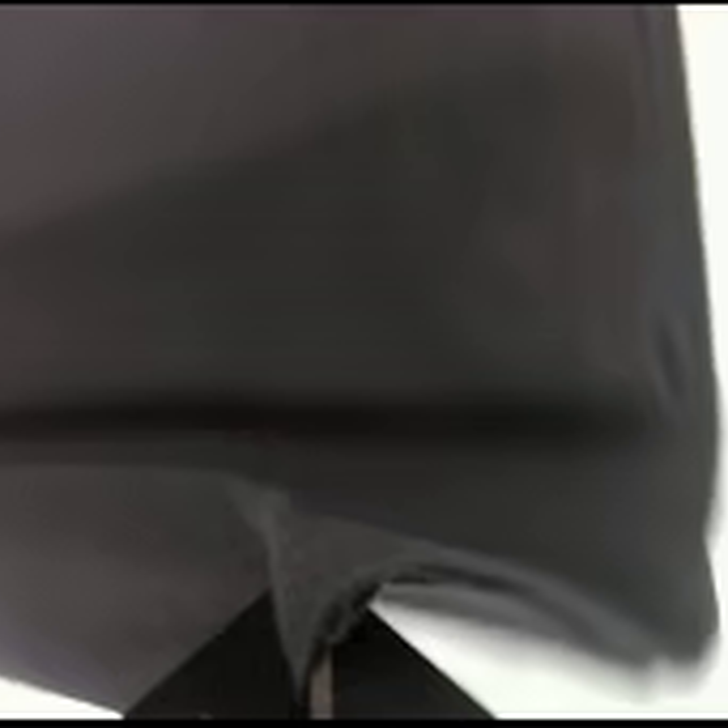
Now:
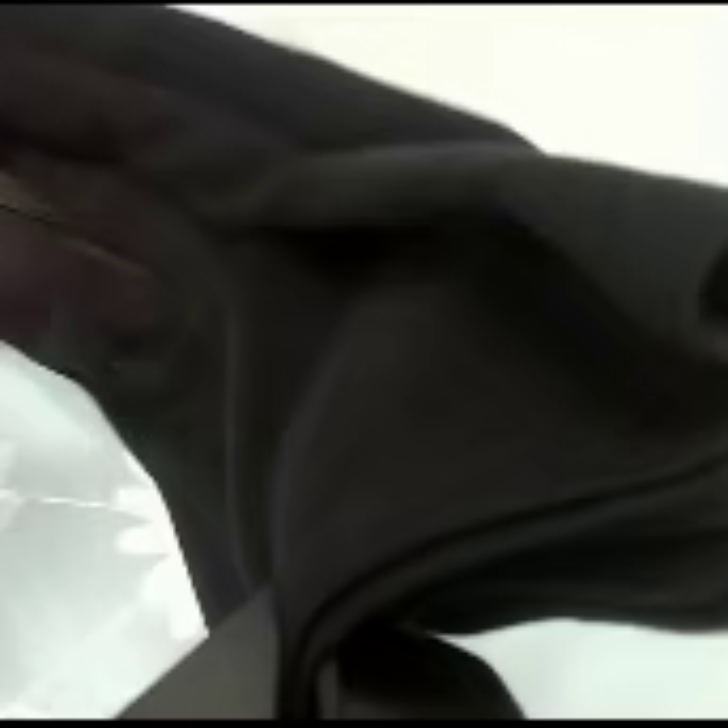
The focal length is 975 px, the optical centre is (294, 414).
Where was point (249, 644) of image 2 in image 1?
on the gripper
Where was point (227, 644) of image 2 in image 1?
on the gripper
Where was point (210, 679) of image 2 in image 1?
on the gripper
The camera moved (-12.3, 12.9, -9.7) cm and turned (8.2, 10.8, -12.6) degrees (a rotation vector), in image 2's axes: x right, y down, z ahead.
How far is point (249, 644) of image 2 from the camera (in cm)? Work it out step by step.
Same point in image 1: it moves with the camera, so can't triangulate
Depth ≈ 16.2 cm
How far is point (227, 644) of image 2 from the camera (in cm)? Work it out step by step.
Same point in image 1: it moves with the camera, so can't triangulate
Depth ≈ 15.9 cm
